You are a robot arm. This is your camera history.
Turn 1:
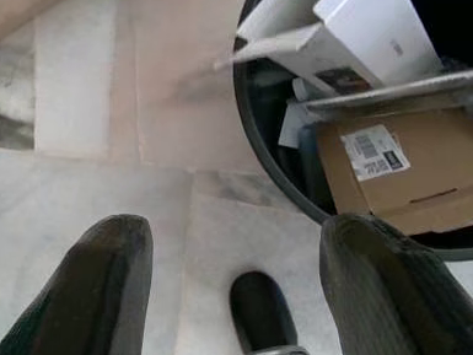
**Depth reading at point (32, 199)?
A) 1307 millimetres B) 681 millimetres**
B) 681 millimetres

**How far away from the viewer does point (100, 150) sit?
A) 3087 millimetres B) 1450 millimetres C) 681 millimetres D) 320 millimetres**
C) 681 millimetres

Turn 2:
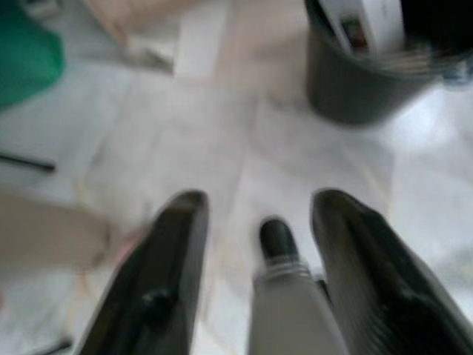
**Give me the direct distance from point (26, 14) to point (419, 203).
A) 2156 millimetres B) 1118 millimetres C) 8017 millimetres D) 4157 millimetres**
B) 1118 millimetres

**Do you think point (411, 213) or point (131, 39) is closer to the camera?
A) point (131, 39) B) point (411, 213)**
B) point (411, 213)

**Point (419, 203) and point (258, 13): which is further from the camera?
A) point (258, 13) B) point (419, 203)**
A) point (258, 13)

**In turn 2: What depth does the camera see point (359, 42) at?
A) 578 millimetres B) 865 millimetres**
A) 578 millimetres

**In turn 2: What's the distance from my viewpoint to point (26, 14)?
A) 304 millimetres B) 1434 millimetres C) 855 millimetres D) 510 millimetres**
C) 855 millimetres

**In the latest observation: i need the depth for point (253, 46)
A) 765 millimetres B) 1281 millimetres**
A) 765 millimetres

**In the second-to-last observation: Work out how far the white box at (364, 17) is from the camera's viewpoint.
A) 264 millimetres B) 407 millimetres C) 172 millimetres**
B) 407 millimetres

